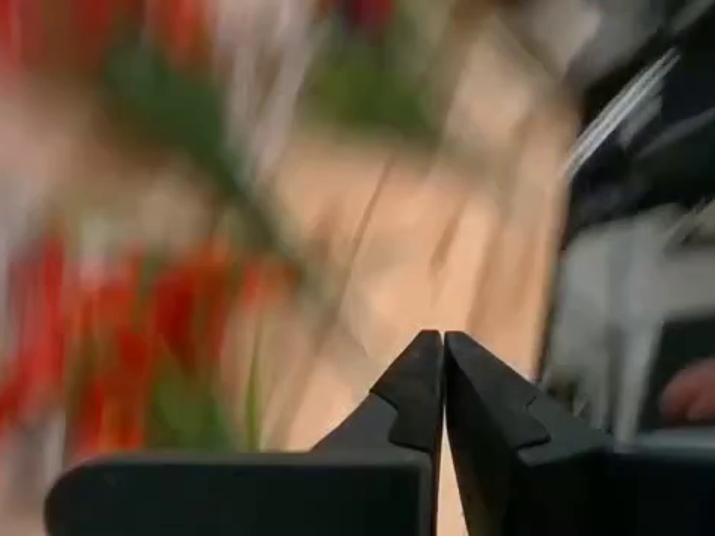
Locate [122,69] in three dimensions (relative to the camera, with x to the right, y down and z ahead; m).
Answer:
(-0.138, -0.118, 0.298)

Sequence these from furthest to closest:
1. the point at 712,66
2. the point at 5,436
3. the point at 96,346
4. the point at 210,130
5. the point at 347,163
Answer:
the point at 712,66 > the point at 347,163 > the point at 210,130 > the point at 96,346 > the point at 5,436

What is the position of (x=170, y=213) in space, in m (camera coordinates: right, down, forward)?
(-0.109, -0.032, 0.294)

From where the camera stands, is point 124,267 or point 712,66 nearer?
point 124,267

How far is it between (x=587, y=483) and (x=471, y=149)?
17.86 inches

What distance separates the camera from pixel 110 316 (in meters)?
0.27

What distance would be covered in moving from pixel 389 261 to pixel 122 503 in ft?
1.12

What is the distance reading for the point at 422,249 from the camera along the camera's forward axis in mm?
398

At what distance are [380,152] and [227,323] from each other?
189mm

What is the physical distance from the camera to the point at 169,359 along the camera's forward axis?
10.82 inches

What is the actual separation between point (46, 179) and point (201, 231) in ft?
0.26

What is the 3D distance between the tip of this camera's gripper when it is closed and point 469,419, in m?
0.03

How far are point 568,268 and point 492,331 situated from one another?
149 mm

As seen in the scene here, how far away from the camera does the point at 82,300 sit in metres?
0.26

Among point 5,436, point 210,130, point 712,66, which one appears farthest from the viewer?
point 712,66

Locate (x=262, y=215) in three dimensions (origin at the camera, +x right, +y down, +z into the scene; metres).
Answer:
(-0.062, -0.035, 0.326)

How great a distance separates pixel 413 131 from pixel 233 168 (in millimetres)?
174

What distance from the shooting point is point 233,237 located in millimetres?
312

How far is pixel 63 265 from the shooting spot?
0.849 ft

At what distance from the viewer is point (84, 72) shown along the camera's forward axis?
0.938ft

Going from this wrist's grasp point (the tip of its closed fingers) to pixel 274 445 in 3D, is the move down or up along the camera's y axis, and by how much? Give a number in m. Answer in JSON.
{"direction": "down", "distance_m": 0.087}

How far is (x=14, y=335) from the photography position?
242 mm

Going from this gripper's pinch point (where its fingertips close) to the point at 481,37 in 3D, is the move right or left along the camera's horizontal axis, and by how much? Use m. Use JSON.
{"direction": "right", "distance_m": 0.116}

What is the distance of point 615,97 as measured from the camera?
591 millimetres

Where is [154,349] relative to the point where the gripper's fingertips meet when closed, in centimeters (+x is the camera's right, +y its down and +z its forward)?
(-13.0, 2.4, 16.5)

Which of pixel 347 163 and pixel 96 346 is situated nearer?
pixel 96 346
